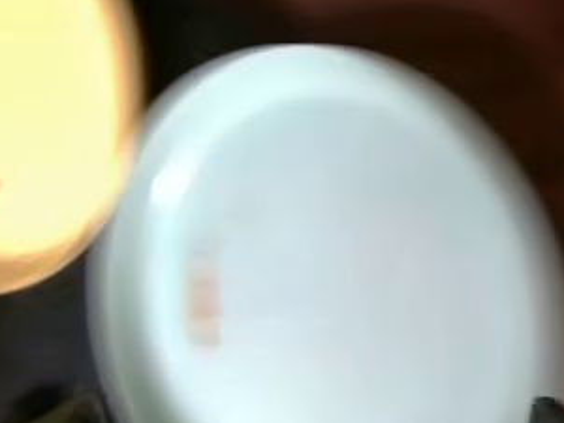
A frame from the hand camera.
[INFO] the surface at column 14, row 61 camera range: 28.5 centimetres.
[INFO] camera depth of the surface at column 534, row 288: 21.3 centimetres.
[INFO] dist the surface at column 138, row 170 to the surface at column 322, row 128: 7.8 centimetres.
